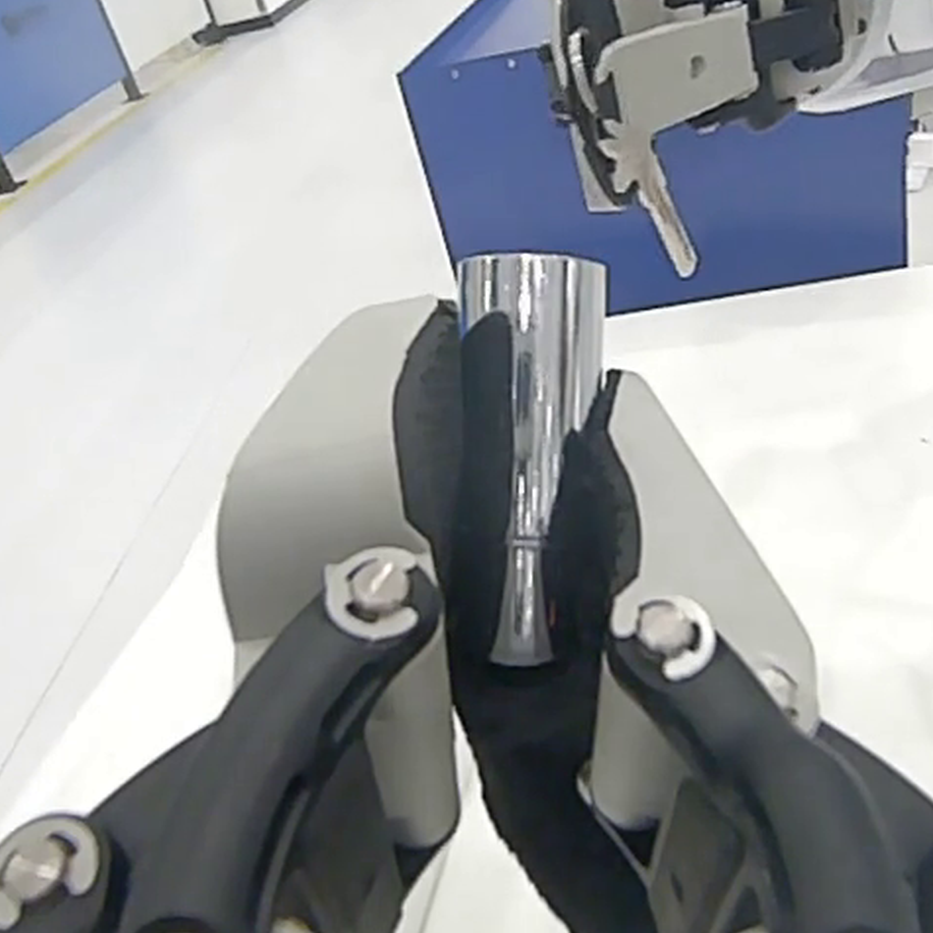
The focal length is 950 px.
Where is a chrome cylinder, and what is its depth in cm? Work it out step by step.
Pixel: (548, 299)
Edge pixels: (532, 254), (532, 664)
Size in pixels = 664 − 254 = 410 px
Real size ≈ 4.9 cm
Distance from the camera = focal length × real size ÷ size in pixels = 950 × 4.9 ÷ 410 = 11.4 cm
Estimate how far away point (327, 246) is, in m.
2.78
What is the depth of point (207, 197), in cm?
346.9
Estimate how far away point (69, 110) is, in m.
4.77
